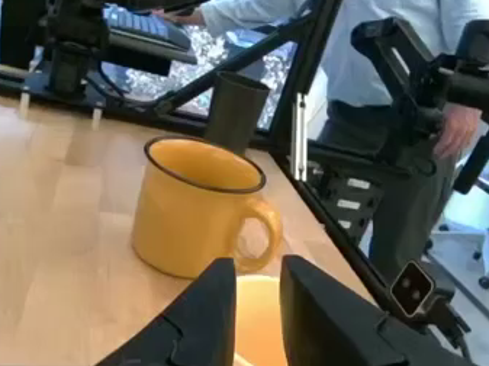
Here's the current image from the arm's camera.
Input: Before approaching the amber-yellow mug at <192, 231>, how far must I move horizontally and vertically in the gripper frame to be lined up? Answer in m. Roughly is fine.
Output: 0.03 meters left / 0.11 meters down
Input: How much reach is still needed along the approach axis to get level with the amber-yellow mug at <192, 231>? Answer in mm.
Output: about 273 millimeters
